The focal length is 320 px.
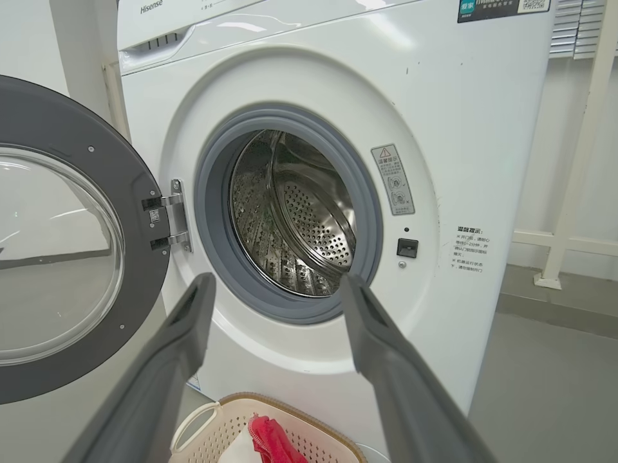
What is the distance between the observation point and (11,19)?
1192 mm

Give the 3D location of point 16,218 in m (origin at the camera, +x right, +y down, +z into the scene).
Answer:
(-0.414, -0.020, 0.396)

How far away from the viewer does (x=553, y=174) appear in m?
1.207

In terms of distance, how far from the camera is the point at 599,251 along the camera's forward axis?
1.122m

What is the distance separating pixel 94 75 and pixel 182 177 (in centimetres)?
140.9

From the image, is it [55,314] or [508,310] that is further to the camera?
[508,310]

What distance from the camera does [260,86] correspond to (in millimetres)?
440

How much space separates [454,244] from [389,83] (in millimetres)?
183

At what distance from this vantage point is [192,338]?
0.078 metres

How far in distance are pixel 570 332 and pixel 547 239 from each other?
309 mm

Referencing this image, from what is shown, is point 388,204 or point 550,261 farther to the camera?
point 550,261

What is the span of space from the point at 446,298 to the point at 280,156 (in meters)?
0.610

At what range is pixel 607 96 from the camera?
1.100 meters

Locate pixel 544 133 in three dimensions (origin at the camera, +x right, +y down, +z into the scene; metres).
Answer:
(0.792, -0.330, 1.181)

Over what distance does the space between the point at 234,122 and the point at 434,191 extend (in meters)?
0.298

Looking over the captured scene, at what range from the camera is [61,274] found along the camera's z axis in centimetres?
44.4

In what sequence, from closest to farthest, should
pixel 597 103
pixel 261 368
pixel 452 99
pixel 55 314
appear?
pixel 452 99, pixel 55 314, pixel 261 368, pixel 597 103

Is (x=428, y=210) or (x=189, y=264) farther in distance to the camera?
(x=189, y=264)

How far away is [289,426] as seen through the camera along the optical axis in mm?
553

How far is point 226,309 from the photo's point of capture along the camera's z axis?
0.603 metres

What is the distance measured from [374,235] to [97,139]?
1.433ft

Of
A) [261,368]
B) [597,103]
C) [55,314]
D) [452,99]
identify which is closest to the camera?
[452,99]

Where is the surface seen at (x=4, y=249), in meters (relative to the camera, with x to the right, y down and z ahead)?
(-0.431, 0.023, 0.389)
